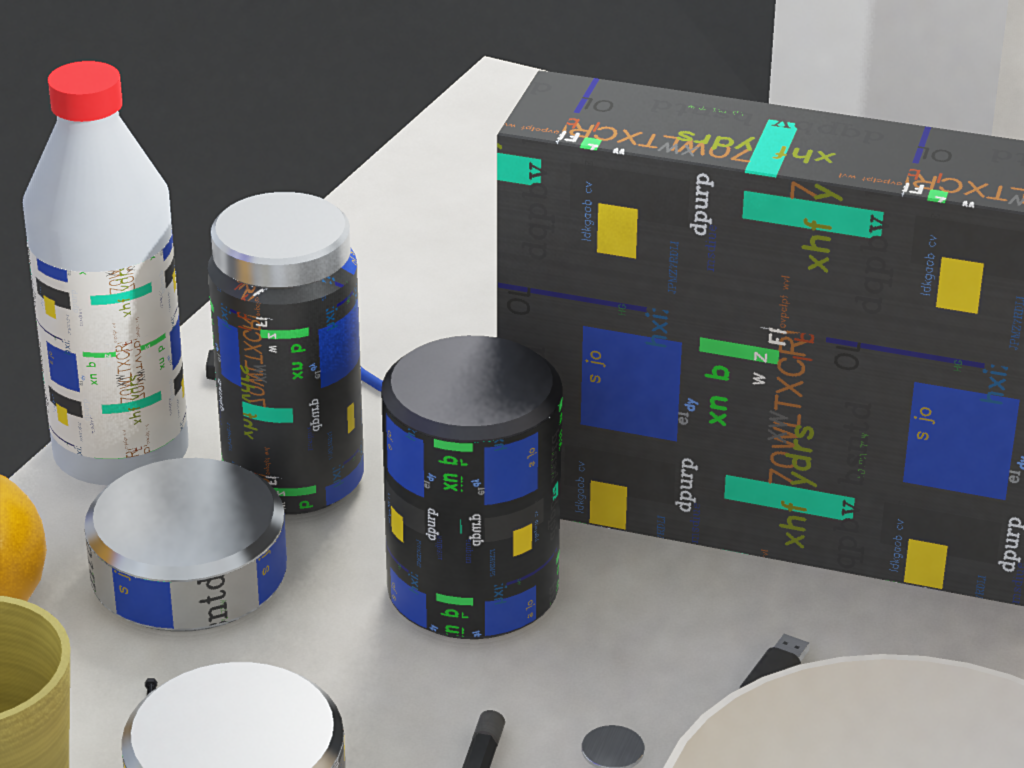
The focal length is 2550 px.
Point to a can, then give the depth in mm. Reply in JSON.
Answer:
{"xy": [186, 544], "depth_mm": 1071}

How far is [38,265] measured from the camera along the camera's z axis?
3.643 ft

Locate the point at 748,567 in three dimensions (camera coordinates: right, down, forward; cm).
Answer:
(10.3, 8.0, 111.6)

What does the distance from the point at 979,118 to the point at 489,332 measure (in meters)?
1.571

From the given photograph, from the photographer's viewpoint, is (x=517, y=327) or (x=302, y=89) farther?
(x=302, y=89)

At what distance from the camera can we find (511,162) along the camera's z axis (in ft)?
3.439

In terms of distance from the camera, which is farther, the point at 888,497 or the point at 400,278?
the point at 400,278

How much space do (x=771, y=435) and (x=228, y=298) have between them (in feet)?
0.780

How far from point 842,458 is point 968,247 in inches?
4.70

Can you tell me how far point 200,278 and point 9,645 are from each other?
64.54 inches

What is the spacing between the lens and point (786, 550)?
3.660ft

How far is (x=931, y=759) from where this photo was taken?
985 millimetres

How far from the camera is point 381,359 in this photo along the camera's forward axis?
1.250 metres

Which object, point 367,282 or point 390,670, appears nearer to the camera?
point 390,670

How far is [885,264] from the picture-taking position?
102.2cm

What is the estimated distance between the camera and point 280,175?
2.730 m

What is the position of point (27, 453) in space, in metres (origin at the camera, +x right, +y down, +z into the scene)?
(-0.438, 0.063, 2.310)

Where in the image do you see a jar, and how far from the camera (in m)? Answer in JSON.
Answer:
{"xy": [288, 346], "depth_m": 1.088}

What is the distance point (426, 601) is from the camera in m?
1.065
